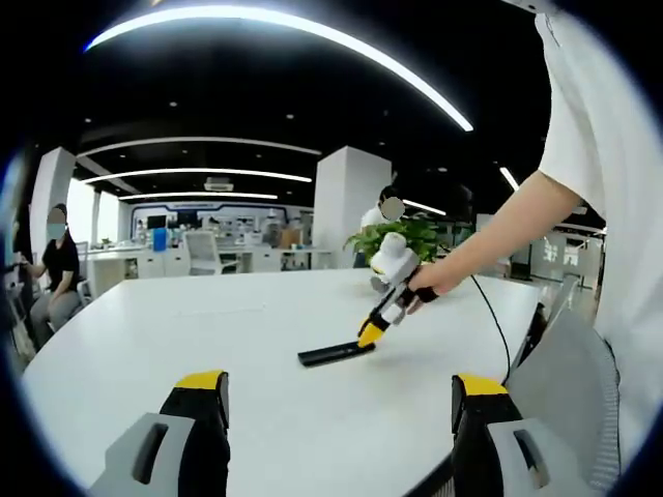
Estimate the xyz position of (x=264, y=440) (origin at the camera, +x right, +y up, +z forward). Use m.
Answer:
(-0.087, -0.193, 0.176)

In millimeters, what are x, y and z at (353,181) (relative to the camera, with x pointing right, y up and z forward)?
(166, 1270, 3090)

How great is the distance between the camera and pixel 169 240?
2698 millimetres

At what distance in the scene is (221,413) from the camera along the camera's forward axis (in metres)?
0.068

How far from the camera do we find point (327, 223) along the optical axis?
3428 mm

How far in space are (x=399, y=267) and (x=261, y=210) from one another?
5.200 metres

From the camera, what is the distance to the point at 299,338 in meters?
0.454

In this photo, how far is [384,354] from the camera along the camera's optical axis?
399 mm

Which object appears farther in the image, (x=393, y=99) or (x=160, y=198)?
(x=160, y=198)

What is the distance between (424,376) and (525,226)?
0.285 meters

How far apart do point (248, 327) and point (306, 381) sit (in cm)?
24.1

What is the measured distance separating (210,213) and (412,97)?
4700mm

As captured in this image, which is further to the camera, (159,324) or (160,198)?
(160,198)

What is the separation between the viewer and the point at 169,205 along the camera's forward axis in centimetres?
383.6

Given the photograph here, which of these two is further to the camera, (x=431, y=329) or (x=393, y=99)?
(x=393, y=99)

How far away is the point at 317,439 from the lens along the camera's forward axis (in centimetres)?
19.0

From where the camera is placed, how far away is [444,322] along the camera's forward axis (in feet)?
1.853

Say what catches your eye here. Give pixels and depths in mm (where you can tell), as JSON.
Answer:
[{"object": "big round white table", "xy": [155, 342]}, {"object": "flat black remote control", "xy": [336, 353], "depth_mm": 376}]
